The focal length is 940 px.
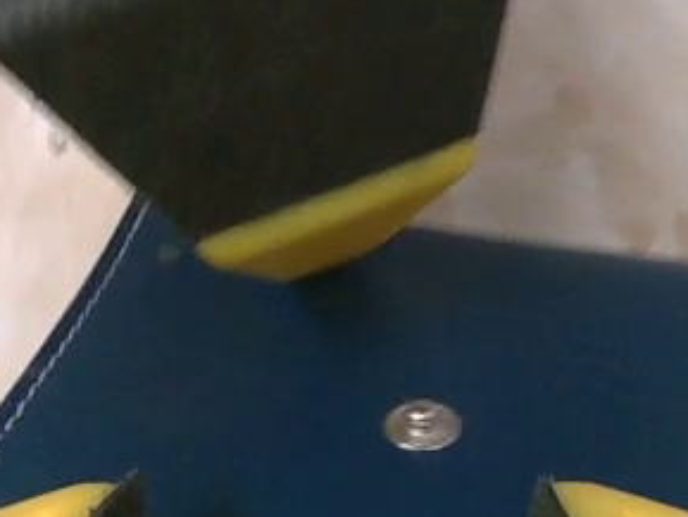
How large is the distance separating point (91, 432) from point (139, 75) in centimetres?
5.4

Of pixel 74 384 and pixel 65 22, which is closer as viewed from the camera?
pixel 65 22

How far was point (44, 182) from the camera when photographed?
0.18m

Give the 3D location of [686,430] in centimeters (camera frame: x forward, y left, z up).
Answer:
(12.9, -4.6, -2.3)

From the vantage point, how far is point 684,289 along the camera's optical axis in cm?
15.0

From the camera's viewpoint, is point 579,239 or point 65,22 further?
point 579,239

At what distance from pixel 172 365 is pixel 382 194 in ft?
0.14

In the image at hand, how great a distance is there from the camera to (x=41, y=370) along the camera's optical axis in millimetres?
133

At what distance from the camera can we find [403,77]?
0.334 ft

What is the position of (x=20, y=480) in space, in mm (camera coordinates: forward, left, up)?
(120, 41, -28)

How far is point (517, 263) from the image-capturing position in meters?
0.15

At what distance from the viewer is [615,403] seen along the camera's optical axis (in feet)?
0.43

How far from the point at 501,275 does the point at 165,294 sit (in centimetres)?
5.3

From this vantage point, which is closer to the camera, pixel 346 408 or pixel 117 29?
pixel 117 29

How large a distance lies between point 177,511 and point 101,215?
7.3 cm

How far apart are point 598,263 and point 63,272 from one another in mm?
92

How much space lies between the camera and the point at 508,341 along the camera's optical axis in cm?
13.9

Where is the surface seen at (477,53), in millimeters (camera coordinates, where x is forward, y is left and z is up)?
(103, -15, 23)

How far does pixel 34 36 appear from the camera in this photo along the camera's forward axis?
0.09 m

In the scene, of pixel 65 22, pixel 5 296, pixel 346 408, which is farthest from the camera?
pixel 5 296

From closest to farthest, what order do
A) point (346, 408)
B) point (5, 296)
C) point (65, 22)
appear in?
point (65, 22), point (346, 408), point (5, 296)

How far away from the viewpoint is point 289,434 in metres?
0.12

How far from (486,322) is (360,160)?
0.04 m
